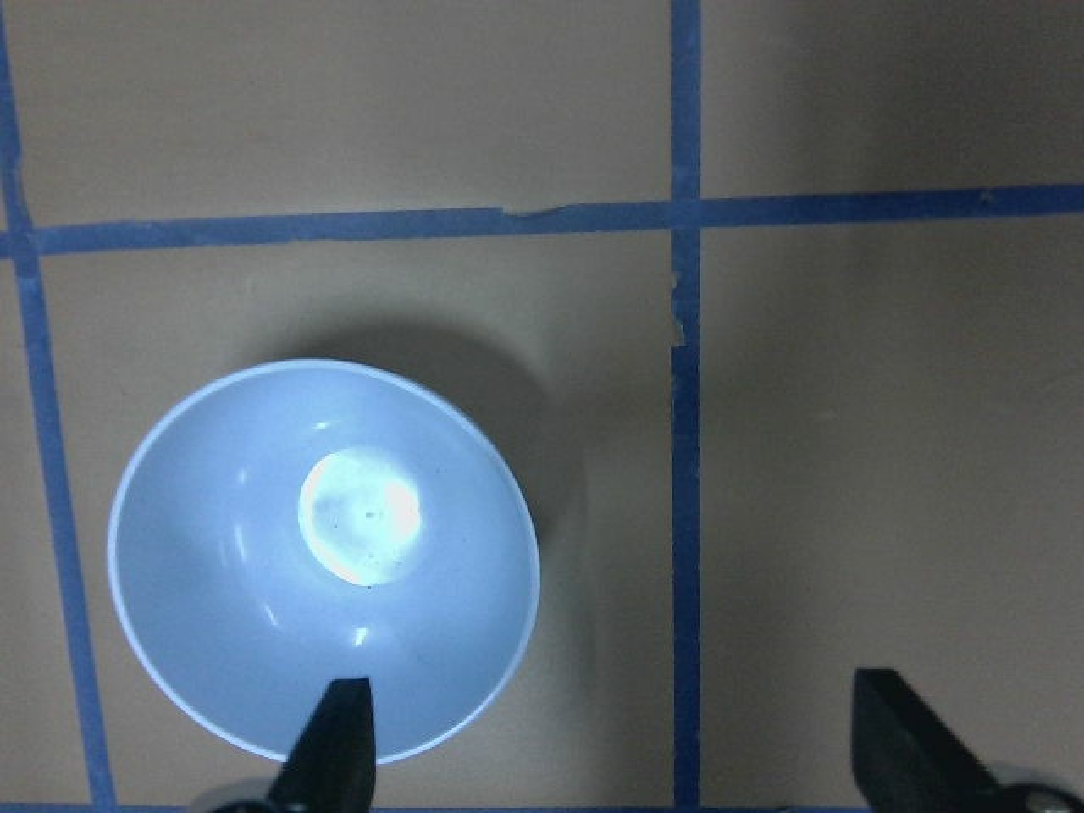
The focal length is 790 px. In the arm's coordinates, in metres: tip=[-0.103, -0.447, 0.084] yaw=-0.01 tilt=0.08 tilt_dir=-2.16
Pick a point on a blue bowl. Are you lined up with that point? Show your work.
Blue bowl: at (322, 561)
Where the gripper would land: (598, 501)
Error right in the image: about -0.103 m
Error up in the image: about -0.020 m
Image right, in the arm's axes = (cos(yaw), sin(yaw)) = (cos(-0.01), sin(-0.01)) = (1.000, -0.010)
Image up, in the arm's axes = (-sin(yaw), cos(yaw)) = (0.010, 1.000)
Move = error right * image right + error up * image up = -0.103 * (1.000, -0.010) + (-0.020) * (0.010, 1.000) = (-0.103, -0.019) m
Goal = tip + move = (-0.103, -0.447) + (-0.103, -0.019) = (-0.206, -0.466) m
Distance to move = sqrt((-0.103)^2 + (-0.019)^2) = 0.105 m
Lined up (within 0.02 m)? 0.105 >= 0.02, so no
